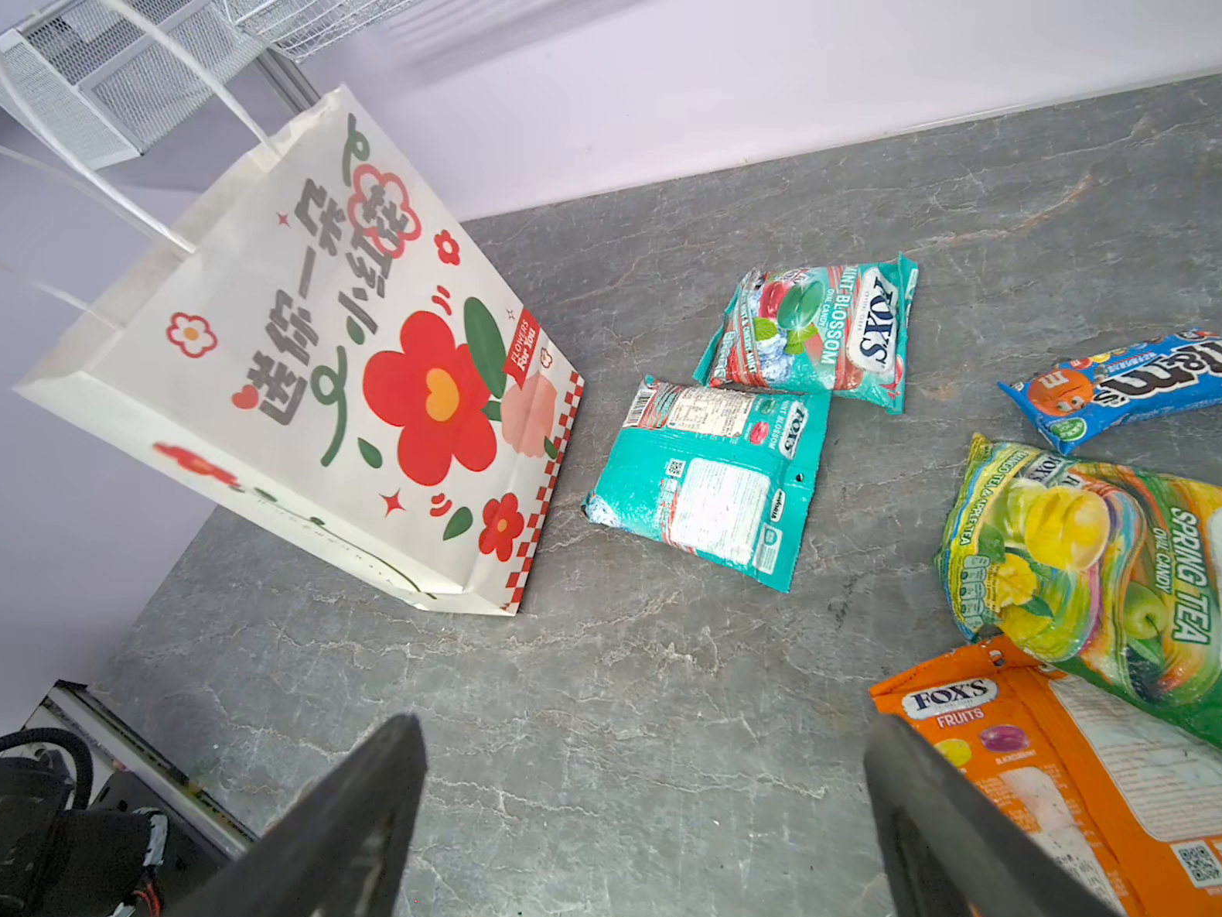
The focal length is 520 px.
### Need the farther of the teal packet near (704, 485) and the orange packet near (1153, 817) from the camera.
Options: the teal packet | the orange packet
the teal packet

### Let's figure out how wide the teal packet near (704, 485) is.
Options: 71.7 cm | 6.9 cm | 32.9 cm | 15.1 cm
15.1 cm

